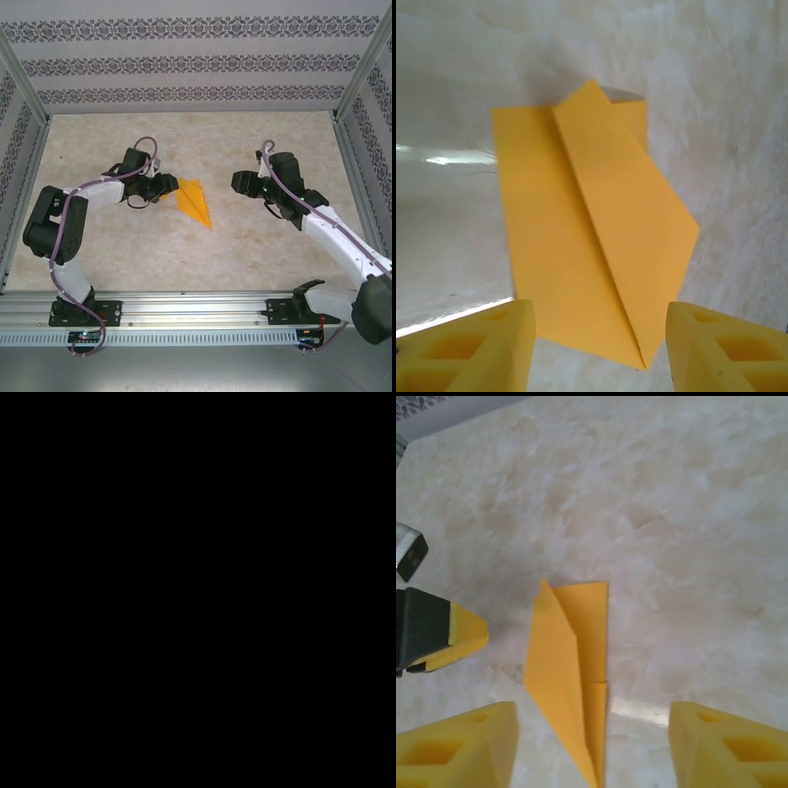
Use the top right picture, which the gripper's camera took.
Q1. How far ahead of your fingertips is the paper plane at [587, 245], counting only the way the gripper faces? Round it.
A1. 7 centimetres.

